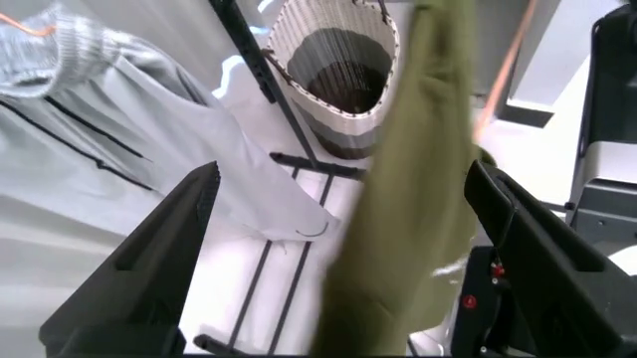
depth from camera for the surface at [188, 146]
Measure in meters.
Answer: approximately 0.474 m
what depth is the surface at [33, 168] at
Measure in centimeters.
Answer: approximately 42.6 cm
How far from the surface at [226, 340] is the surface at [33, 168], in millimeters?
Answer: approximately 899 mm
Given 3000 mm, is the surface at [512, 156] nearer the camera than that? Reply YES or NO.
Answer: YES
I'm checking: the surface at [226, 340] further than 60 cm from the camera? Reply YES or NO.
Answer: YES
